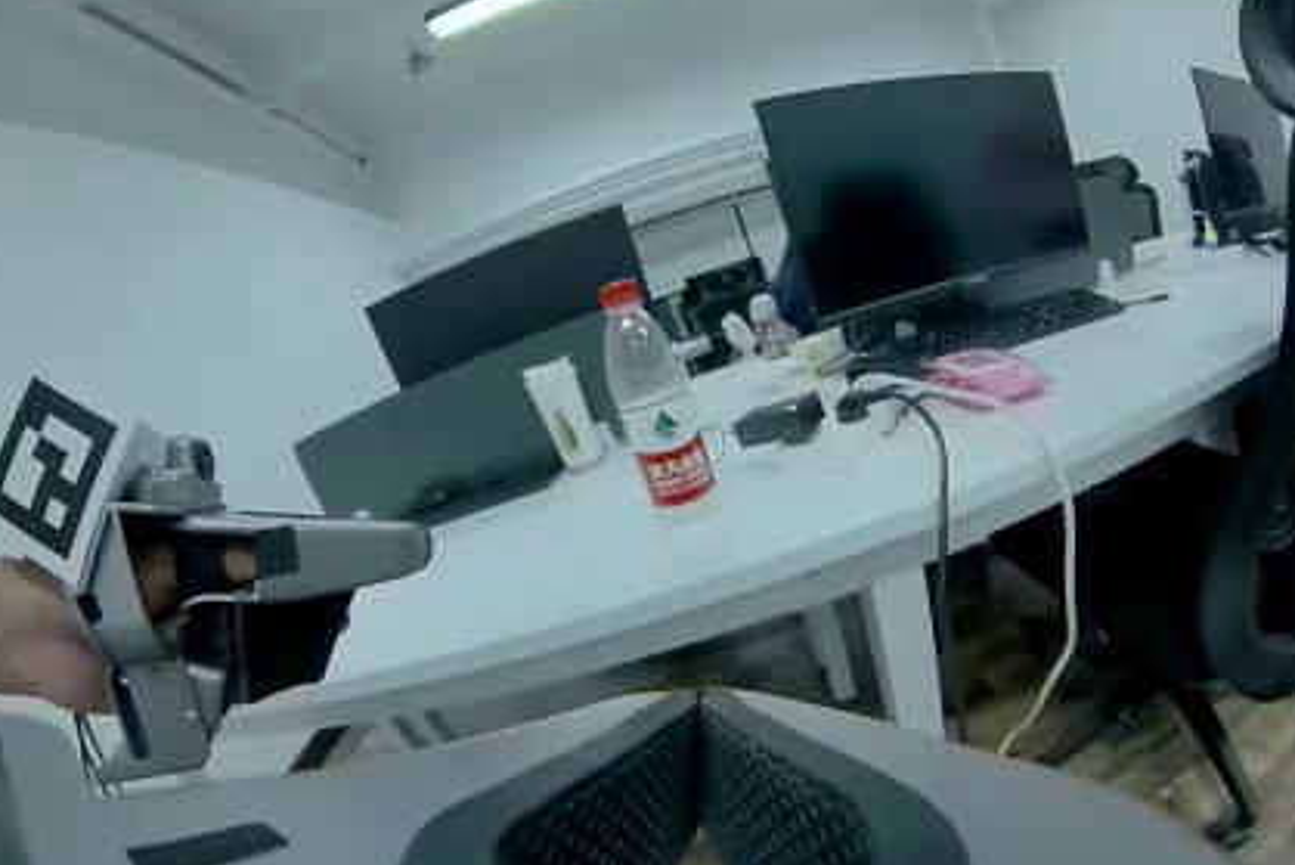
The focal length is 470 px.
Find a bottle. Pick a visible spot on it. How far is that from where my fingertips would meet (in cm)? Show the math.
Where the fingertips would meet: pixel (687, 677), depth ≈ 10.7 cm
Bottle: pixel (642, 370), depth ≈ 37.3 cm
Ahead = object depth - fingertip depth = 37.3 - 10.7 = 26.6 cm
Right of the fingertips ≈ -5.2 cm
Down from the fingertips ≈ -12.2 cm
Straight-line distance = √(ahead² + right² + down²) = √(26.6² + (-5.2)² + (-12.2)²) = 29.7 cm
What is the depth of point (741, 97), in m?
2.88
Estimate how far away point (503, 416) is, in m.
0.84
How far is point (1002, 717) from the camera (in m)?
0.84
